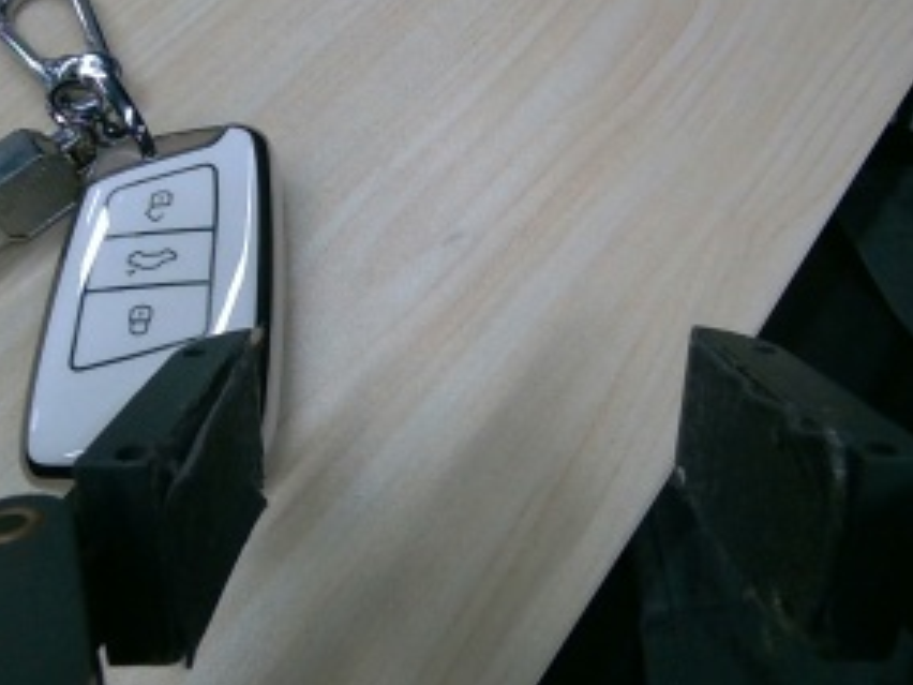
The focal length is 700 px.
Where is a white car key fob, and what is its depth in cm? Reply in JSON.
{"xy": [152, 291], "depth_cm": 11.7}
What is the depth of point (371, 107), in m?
0.150
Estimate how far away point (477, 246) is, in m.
0.139
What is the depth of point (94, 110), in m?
0.139
